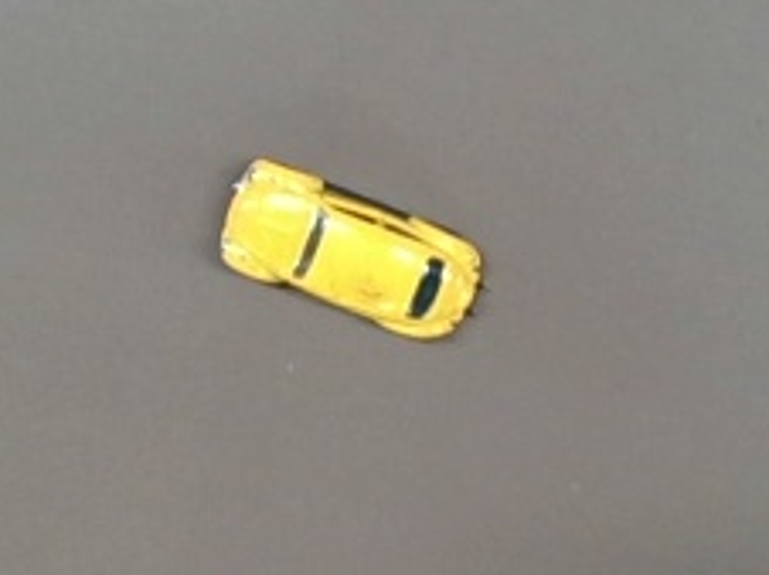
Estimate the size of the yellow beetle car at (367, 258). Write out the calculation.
Actual size ≈ 10.9 cm
Opposite edges: (228, 205), (476, 301)
Size in pixels = √((476 - 228)² + (301 - 205)²) = 266 px
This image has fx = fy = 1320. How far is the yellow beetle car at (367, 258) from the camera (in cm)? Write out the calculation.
Distance = focal length × actual size / size in pixels = 1320 × 10.9 / 266 = 54.1 cm
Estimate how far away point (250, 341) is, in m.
0.57
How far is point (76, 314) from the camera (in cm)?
57.5
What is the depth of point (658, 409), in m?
0.56
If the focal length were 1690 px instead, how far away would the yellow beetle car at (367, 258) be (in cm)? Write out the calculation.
Distance = focal length × actual size / size in pixels = 1690 × 10.9 / 266 = 69.3 cm
